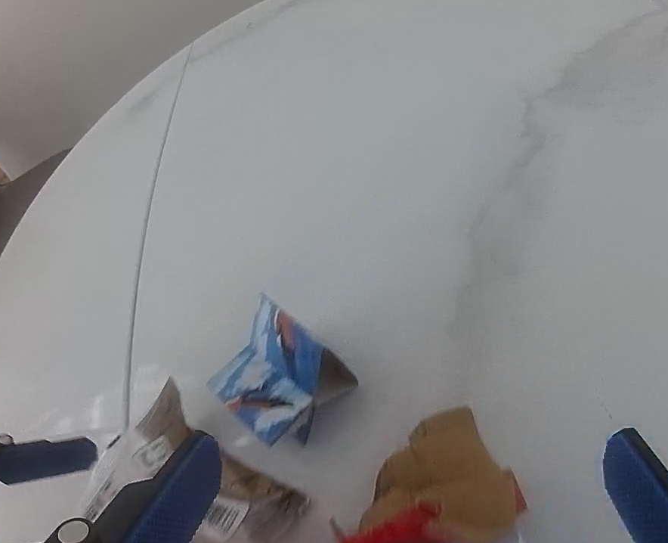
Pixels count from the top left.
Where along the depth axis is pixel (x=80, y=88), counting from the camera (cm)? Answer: Looks like 96.2 cm.
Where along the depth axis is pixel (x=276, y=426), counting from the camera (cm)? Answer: Looks like 19.9 cm.
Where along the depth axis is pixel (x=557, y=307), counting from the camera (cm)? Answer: Looks like 22.7 cm.
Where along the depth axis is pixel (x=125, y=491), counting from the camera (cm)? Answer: Looks like 8.5 cm.
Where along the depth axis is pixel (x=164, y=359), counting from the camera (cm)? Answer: Looks like 26.7 cm.
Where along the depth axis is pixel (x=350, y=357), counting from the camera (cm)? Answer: Looks like 24.1 cm.
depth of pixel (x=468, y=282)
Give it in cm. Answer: Estimated at 24.7 cm.
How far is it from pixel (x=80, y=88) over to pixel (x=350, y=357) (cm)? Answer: Straight line: 108.7 cm.
